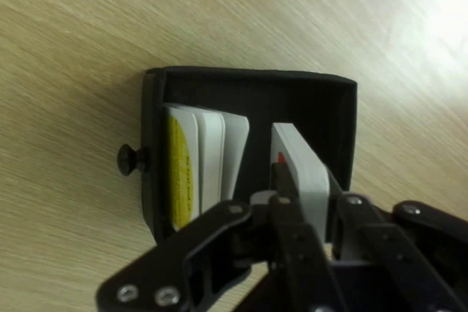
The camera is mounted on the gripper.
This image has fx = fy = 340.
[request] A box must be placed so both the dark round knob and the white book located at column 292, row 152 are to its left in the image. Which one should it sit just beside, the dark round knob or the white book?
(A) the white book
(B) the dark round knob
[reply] A
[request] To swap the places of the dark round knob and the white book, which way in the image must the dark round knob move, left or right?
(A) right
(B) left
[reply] A
